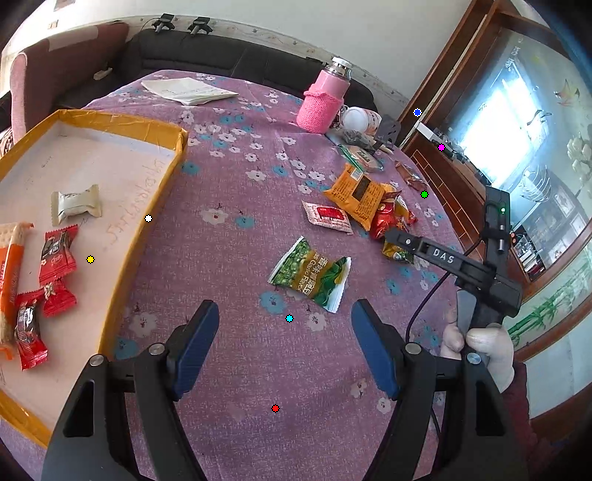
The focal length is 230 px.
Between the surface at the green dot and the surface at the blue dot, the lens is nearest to the surface at the green dot.
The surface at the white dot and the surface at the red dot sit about 162 mm from each other.
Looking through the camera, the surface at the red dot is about 129 mm away.
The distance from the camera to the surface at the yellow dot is 132 mm.
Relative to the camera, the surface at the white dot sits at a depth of 142 mm.
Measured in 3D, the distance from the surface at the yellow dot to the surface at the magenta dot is 1523 mm.
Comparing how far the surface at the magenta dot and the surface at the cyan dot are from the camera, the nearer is the surface at the cyan dot.
